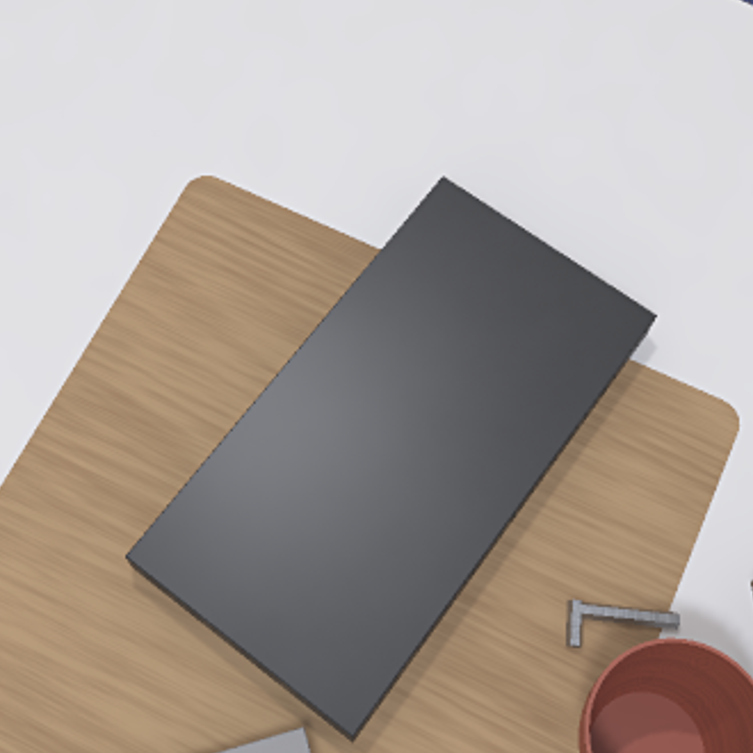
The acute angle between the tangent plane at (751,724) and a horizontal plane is 85°.
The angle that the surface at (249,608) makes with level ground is 0°.
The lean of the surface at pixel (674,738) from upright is 90°.
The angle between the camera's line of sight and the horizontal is 69°.
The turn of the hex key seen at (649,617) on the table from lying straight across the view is 6°.
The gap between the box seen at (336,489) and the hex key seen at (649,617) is 4.3 cm.
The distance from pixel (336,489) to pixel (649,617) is 15.9 cm.
